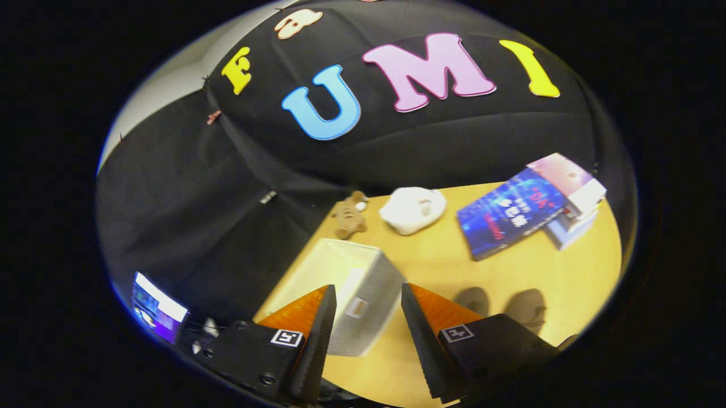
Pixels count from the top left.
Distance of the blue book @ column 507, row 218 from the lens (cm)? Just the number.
34.4
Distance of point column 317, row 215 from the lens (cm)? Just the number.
119.1
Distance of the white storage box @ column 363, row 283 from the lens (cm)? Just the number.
29.4
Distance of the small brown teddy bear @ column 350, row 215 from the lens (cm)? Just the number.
69.9
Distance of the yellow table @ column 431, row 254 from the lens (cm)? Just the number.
46.1
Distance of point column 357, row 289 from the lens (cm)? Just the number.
28.3
